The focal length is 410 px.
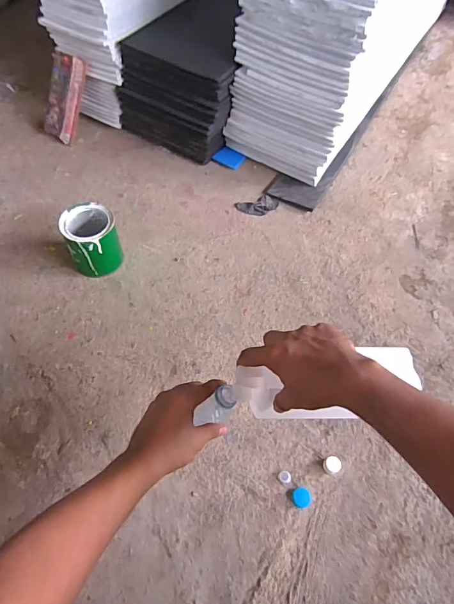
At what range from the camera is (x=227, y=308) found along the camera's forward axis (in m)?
0.892

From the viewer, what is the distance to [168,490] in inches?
27.27

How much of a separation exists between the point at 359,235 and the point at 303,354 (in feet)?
2.272

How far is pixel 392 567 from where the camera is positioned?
2.093ft

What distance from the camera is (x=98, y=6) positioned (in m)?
0.924

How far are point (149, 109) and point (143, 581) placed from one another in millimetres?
1047

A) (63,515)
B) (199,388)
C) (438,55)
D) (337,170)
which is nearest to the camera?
(63,515)

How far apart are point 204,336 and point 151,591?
0.440 meters

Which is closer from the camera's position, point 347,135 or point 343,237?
point 343,237

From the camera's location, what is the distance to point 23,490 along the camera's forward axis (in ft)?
2.227

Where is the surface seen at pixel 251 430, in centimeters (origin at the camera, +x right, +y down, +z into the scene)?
(4.5, 23.6, 75.3)

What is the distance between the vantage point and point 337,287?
0.938 meters

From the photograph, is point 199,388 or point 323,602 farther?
point 323,602

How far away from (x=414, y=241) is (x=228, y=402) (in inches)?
28.41

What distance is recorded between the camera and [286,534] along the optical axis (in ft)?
2.166

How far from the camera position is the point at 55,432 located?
0.736 meters

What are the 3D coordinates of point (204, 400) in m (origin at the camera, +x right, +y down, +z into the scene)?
(-0.029, 0.129, 0.535)

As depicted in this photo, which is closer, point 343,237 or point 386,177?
point 343,237

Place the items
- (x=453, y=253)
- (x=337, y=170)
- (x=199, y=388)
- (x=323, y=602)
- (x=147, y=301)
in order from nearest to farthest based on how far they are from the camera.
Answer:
(x=199, y=388), (x=323, y=602), (x=147, y=301), (x=453, y=253), (x=337, y=170)

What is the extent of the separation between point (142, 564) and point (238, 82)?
1.014 metres

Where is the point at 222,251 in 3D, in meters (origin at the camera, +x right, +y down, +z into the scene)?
(-0.010, -0.121, 0.974)

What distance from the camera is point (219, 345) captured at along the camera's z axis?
843 millimetres

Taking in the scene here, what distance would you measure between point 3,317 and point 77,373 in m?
0.212
